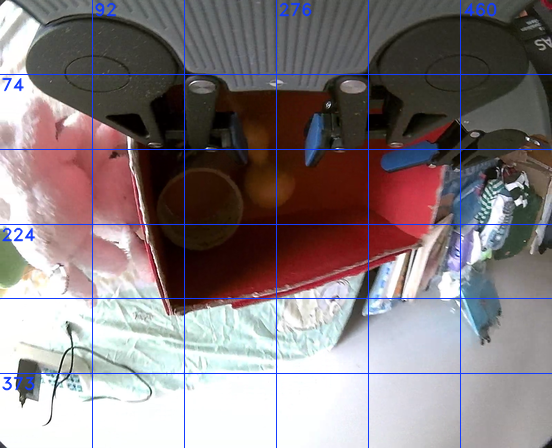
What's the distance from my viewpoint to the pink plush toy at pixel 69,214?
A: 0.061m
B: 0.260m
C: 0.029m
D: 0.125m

D: 0.125m

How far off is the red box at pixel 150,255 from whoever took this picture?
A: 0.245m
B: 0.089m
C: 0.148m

C: 0.148m

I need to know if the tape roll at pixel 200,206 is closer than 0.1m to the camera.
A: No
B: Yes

A: No

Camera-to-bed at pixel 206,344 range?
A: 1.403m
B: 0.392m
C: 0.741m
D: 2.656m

B: 0.392m

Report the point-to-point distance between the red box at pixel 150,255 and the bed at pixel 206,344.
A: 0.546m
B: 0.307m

B: 0.307m

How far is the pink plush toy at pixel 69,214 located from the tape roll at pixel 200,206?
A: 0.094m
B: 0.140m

B: 0.140m

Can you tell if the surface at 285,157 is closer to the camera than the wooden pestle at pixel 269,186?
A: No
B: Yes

A: No

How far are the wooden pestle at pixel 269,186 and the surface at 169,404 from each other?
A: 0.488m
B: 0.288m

A: 0.488m

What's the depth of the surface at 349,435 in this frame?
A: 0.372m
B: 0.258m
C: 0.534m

A: 0.372m

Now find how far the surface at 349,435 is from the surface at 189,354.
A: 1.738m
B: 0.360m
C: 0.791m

B: 0.360m

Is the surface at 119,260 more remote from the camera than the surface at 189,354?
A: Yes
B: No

B: No

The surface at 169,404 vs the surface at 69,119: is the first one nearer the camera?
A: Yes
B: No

B: No

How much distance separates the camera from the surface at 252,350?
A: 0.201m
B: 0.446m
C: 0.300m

B: 0.446m

